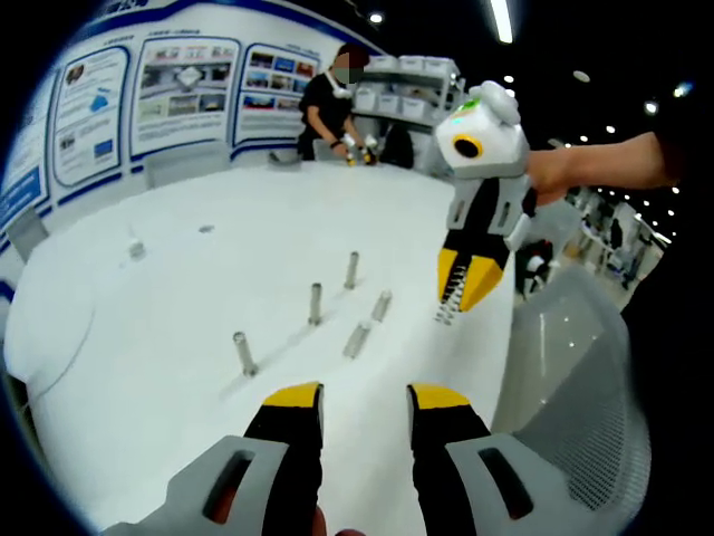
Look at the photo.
Prompt: Please identify which of point (415, 356) and point (423, 107) is nearest the camera. Answer in a sentence.
Response: Point (415, 356) is the nearer one.

Prompt: which is deeper point (367, 145) or point (182, 284)
Answer in a sentence.
Response: I'd go with point (367, 145).

Prompt: distance from camera to point (403, 79) (meters)? Tell me briefly.
Response: Roughly 1.998 metres.

Prompt: Distance of point (383, 398) from the lens (meters)? Tell me briefly.
Response: Approximately 0.218 metres.

